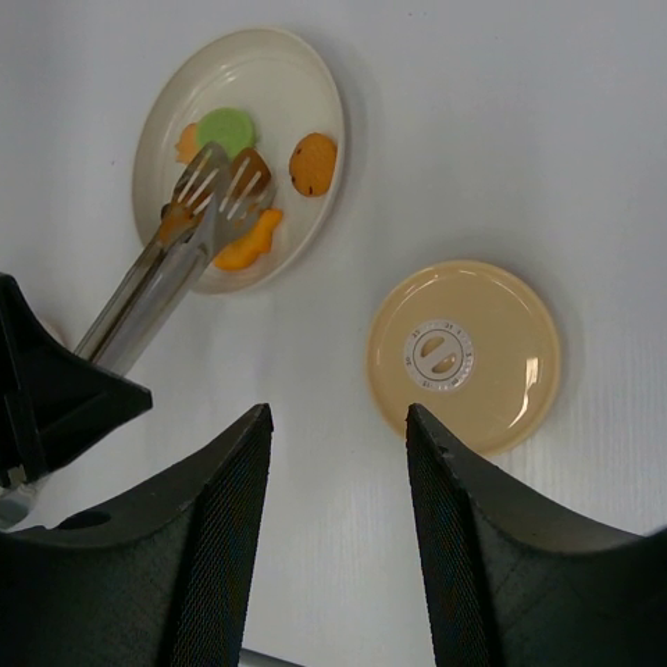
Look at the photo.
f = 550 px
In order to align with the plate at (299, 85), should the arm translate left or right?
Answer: Left.
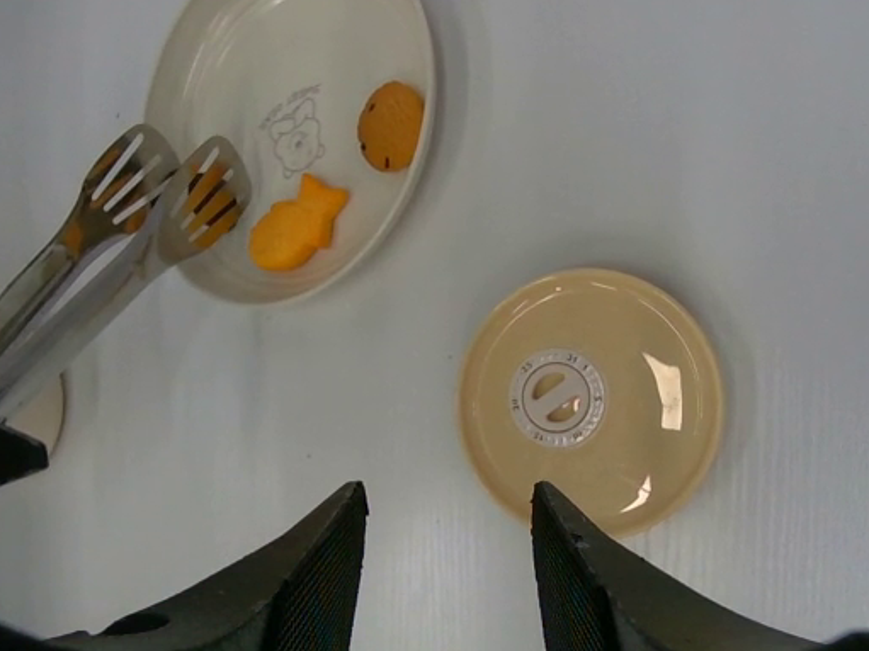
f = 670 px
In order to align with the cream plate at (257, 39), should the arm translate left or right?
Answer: Left.
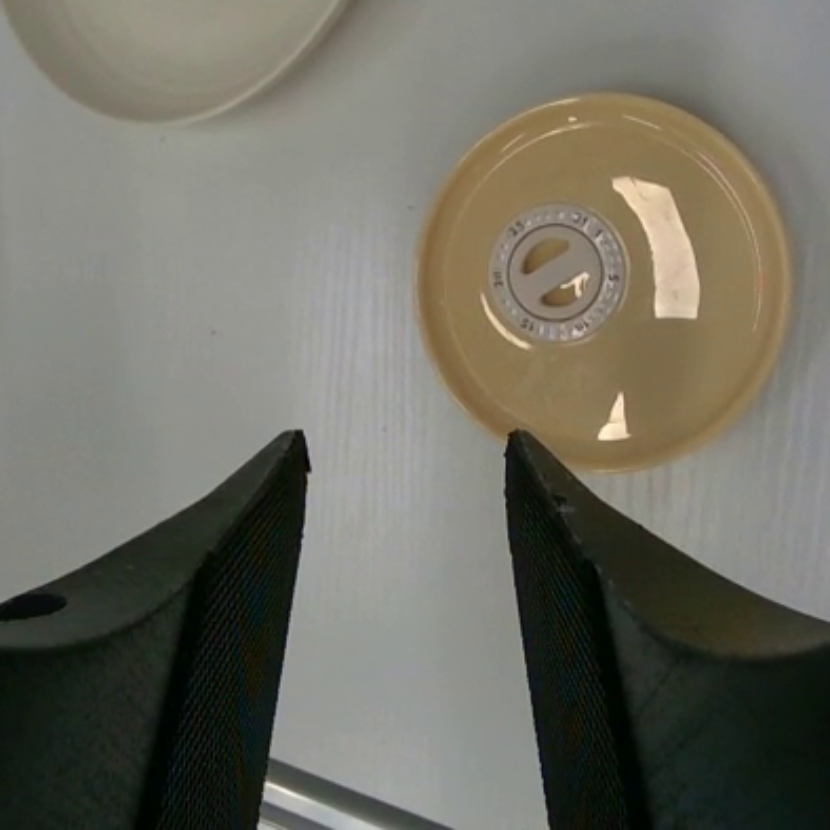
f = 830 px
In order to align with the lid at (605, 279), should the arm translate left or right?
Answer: Right.
